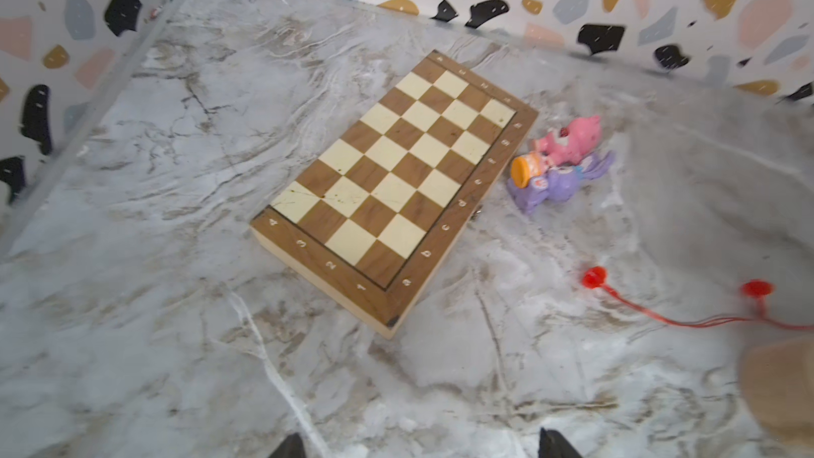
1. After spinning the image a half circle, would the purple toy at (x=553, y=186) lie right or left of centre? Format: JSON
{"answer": "left"}
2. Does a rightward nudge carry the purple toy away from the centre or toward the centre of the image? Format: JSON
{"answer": "away from the centre"}
